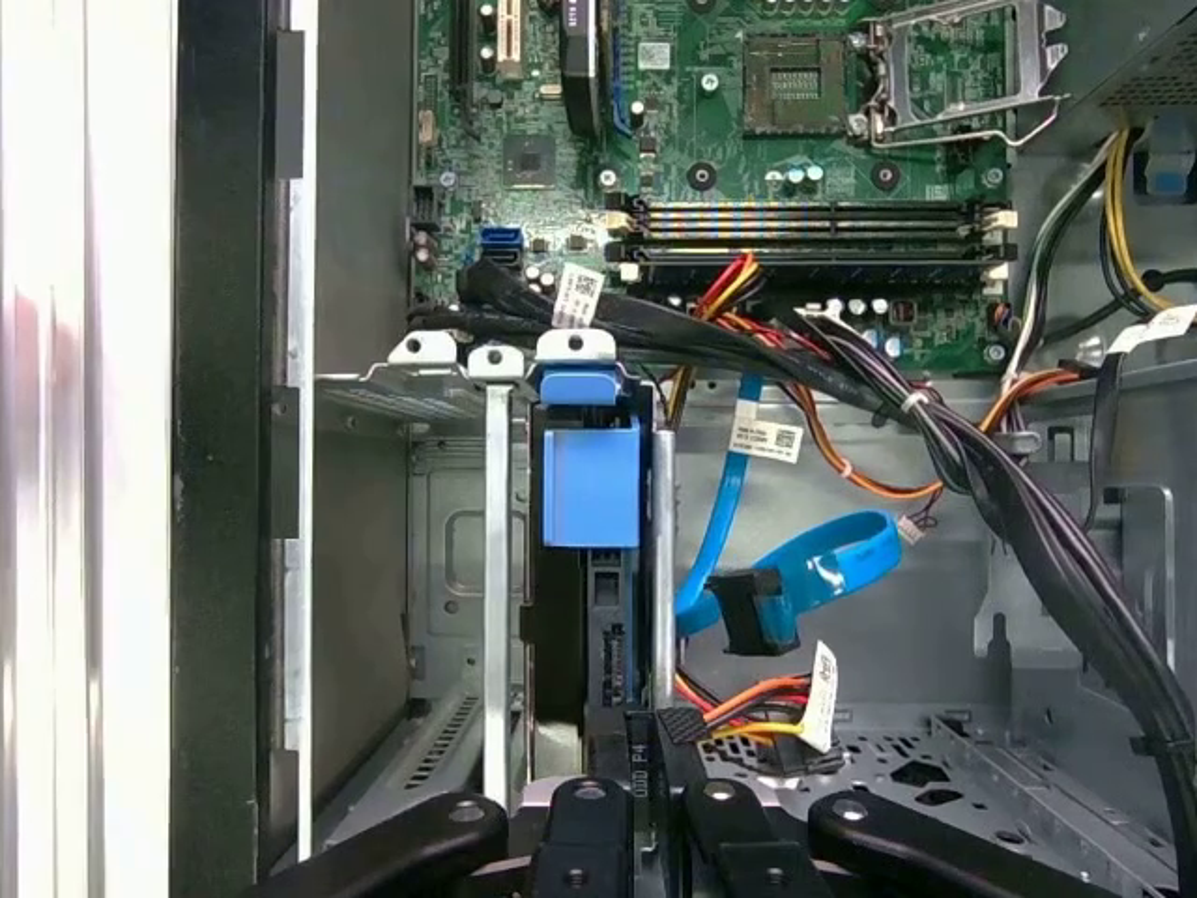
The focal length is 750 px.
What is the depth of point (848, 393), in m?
0.249
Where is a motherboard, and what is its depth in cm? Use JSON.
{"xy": [642, 141], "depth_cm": 30.5}
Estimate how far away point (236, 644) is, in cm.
15.0
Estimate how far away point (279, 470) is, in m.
0.155
